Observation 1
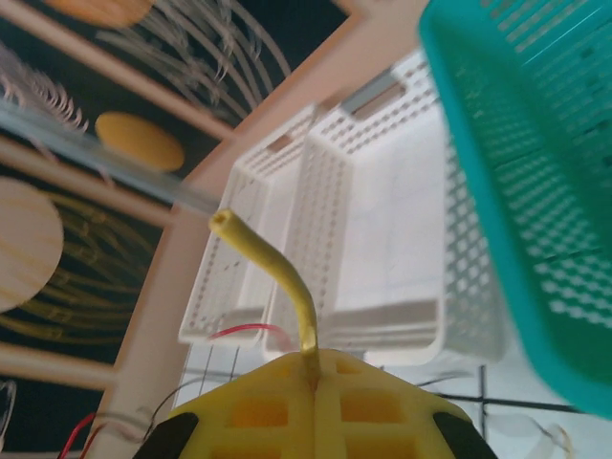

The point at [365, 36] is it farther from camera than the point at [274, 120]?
no
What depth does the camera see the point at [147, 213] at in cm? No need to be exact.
Roughly 85 cm.
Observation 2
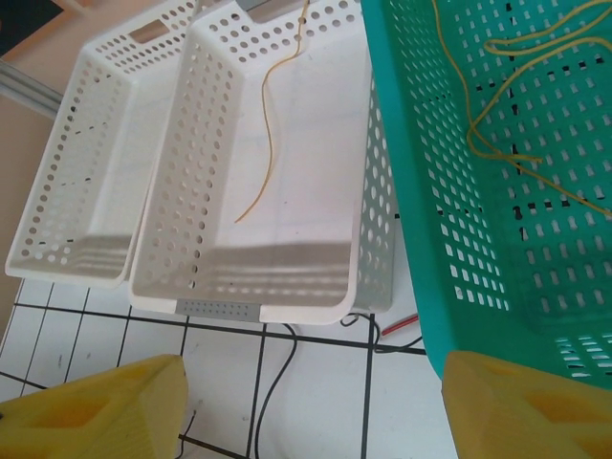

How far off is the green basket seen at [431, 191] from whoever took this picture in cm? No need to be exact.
Around 19 cm.
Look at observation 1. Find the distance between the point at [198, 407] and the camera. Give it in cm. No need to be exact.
The point at [198, 407] sits about 7 cm away.
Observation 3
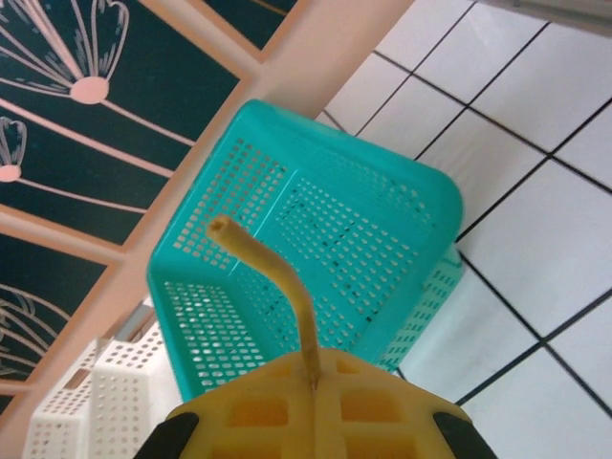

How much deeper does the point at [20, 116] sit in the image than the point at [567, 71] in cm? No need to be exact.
12 cm farther.
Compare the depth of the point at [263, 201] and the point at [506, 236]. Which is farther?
It would be the point at [263, 201].
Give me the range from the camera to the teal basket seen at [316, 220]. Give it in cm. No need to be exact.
The teal basket seen at [316, 220] sits about 45 cm away.
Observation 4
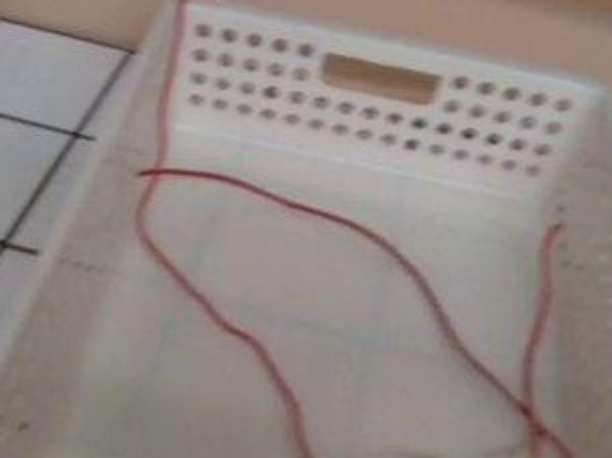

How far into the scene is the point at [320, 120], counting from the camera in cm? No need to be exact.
50 cm from the camera.
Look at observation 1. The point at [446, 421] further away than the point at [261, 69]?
no
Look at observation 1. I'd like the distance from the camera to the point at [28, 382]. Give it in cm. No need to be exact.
65 cm, roughly.
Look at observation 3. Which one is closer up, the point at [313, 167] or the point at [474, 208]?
The point at [474, 208].
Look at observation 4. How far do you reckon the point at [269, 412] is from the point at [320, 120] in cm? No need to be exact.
The distance is about 20 cm.
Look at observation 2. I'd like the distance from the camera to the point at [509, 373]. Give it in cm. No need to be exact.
Estimated at 8 cm.
